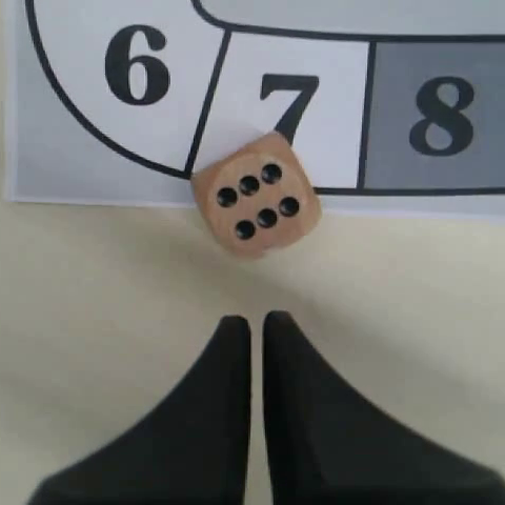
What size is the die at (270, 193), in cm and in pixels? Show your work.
True span ~ 2.9 cm
Opposite edges: (210, 228), (305, 173)
Apparent span = sqrt((305 - 210)**2 + (228 - 173)**2) = 110 px
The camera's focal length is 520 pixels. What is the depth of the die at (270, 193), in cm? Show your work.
Distance = focal length * true span / apparent span = 520 * 2.9 / 110 = 13.7 cm
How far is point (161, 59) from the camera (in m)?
0.16
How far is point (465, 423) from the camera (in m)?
0.18
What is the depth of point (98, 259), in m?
0.17
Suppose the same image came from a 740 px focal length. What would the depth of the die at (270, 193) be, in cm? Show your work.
Distance = focal length * true span / apparent span = 740 * 2.9 / 110 = 19.5 cm
